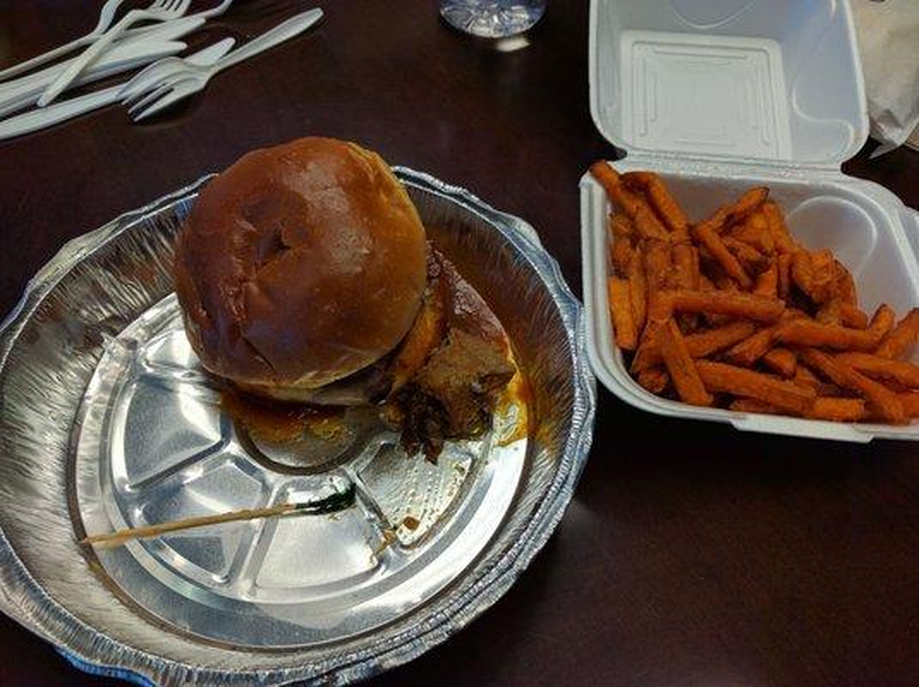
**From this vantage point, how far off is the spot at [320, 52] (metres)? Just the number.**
0.662

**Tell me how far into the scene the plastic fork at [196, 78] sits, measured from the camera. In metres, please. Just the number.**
0.633

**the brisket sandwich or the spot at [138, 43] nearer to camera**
brisket sandwich

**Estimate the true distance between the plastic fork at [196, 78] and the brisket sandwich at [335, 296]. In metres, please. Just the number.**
0.253

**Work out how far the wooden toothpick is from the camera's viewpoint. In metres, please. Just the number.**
0.465

